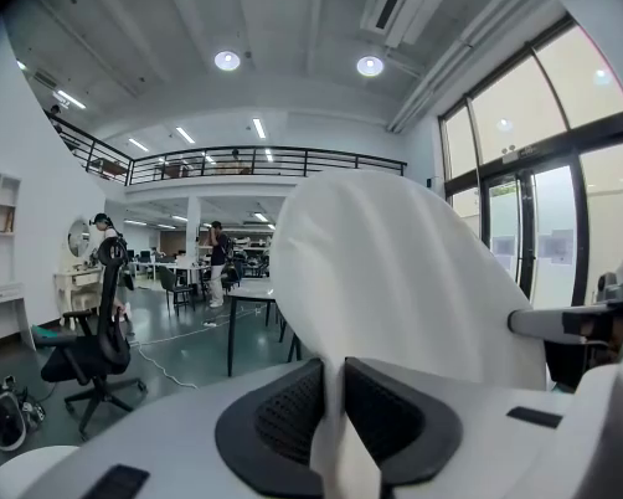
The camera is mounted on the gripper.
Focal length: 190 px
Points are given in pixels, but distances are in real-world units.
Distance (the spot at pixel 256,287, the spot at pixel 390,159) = 4595 millimetres
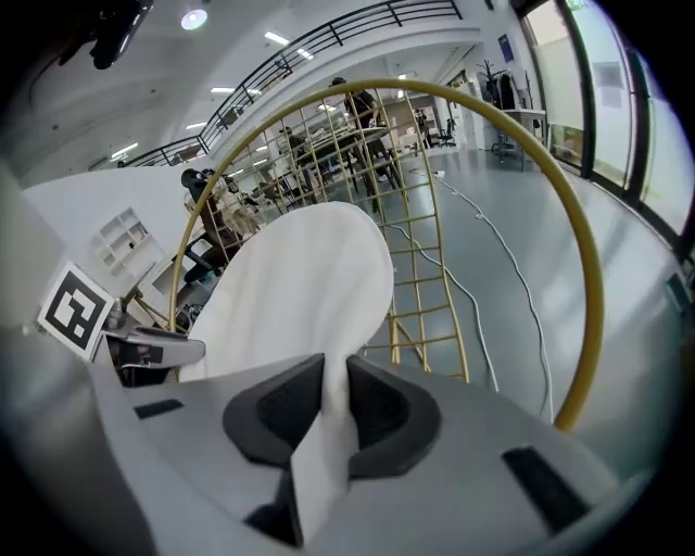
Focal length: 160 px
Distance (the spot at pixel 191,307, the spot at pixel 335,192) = 2813 millimetres
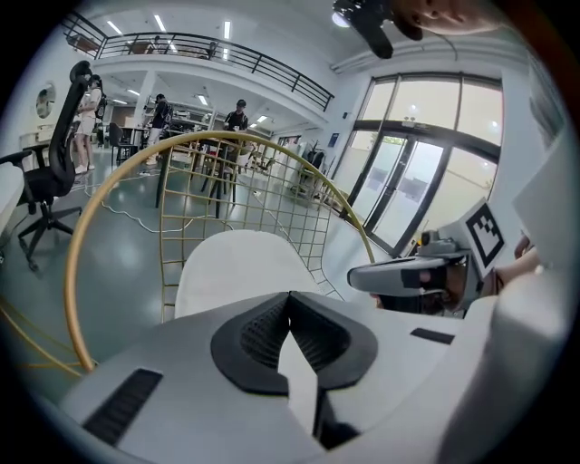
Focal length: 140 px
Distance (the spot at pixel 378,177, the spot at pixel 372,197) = 485 millimetres
